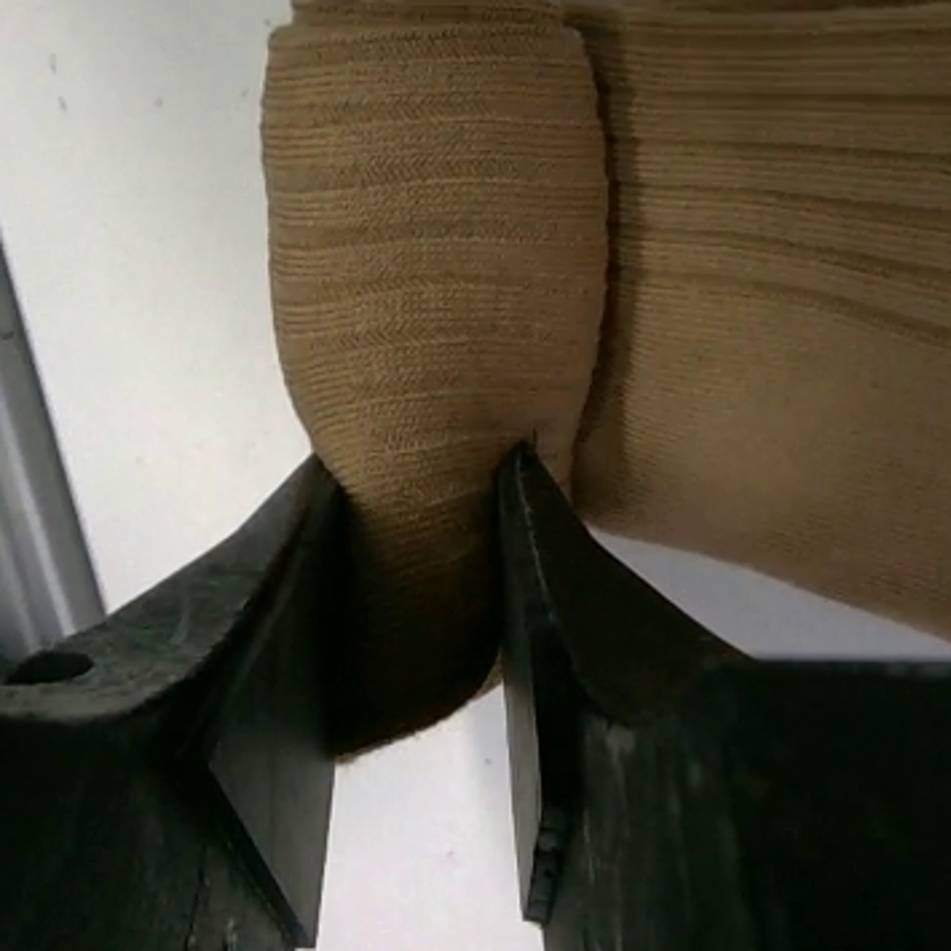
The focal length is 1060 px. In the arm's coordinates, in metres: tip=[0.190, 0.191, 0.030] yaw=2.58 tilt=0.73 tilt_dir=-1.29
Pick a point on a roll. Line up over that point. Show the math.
Roll: pixel (429, 212)
Where the gripper would land: (509, 408)
Offset right in the image ≈ 0.008 m, ignoring height (the point only appears left of the landing spot because of the viewpoint)
Offset up in the image ≈ 0.042 m
Image right, in the arm's axes = (cos(yaw), sin(yaw)) = (cos(2.58), sin(2.58)) = (-0.846, 0.533)
Image up, in the arm's axes = (-sin(yaw), cos(yaw)) = (-0.533, -0.846)
Move = offset right · image right + offset up · image up = 0.008 · (-0.846, 0.533) + 0.042 · (-0.533, -0.846) = (-0.029, -0.031) m
Target = tip + move = (0.190, 0.191) + (-0.029, -0.031) = (0.161, 0.160) m
Length of the move = √((-0.029)² + (-0.031)²) = 0.042 m
Already lined up (within 0.02 m)? 0.042 ≥ 0.02, so no
